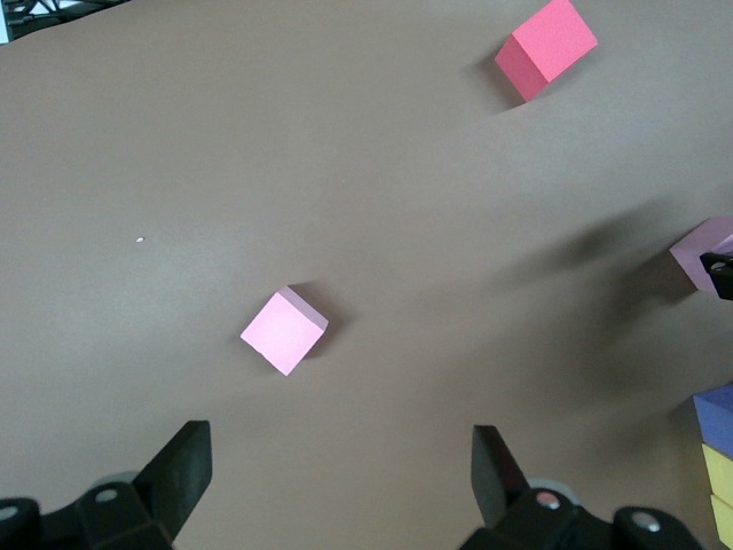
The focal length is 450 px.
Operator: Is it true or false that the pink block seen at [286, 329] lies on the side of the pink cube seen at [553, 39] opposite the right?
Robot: True.
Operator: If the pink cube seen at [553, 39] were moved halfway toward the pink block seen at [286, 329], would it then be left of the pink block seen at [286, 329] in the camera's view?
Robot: No.
